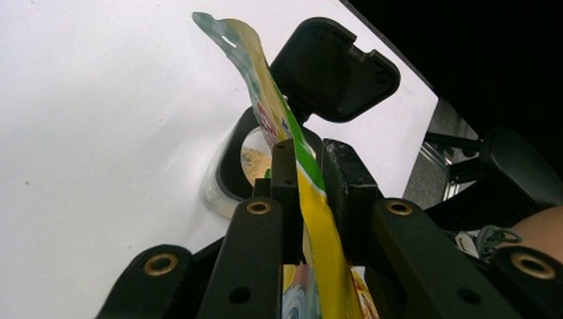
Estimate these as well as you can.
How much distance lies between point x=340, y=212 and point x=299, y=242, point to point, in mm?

approx. 15 mm

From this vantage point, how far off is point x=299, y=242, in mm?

approx. 86 mm

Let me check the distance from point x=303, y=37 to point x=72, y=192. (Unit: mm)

approx. 206 mm

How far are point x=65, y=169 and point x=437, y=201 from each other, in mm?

approx. 1461 mm

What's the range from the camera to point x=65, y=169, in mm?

approx. 223 mm

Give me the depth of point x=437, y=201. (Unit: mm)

approx. 1355 mm

